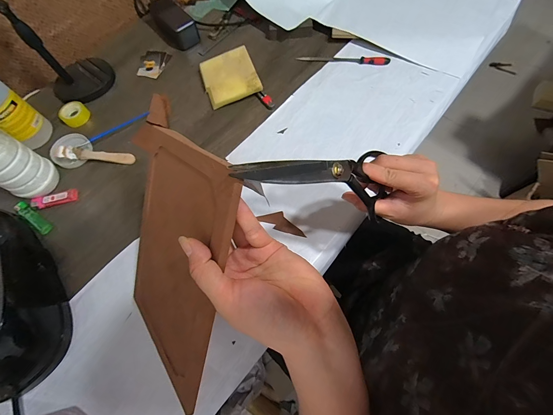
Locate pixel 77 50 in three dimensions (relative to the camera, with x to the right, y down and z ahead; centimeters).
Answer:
(-47.0, -37.2, 65.3)

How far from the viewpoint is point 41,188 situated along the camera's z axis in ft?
1.601

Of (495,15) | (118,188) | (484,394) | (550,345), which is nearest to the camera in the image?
(550,345)

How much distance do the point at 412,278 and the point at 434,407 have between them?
0.144 m

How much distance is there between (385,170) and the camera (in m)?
0.300

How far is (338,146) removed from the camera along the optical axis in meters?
0.515

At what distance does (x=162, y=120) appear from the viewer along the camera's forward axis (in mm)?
544

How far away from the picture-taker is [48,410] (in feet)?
1.214

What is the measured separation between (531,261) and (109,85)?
29.51 inches

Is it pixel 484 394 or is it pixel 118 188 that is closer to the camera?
pixel 484 394

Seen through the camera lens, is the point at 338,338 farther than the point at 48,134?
No

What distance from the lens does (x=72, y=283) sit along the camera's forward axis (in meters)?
0.439

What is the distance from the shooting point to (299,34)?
62.7 cm

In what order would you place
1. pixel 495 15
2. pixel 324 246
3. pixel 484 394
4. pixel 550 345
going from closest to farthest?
1. pixel 550 345
2. pixel 484 394
3. pixel 324 246
4. pixel 495 15

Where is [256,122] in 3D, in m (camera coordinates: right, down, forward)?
(-0.038, -0.167, 0.541)

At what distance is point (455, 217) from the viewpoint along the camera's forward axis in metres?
0.349

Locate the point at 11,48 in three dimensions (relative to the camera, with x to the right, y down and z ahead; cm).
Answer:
(-54.9, -32.9, 57.1)

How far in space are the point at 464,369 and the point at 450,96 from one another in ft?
1.683

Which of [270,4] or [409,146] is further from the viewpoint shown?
[270,4]

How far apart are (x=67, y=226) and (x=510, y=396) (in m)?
0.607

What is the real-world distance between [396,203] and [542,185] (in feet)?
3.106

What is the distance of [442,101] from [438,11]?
0.728 ft

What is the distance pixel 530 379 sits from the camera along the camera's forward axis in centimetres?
17.9
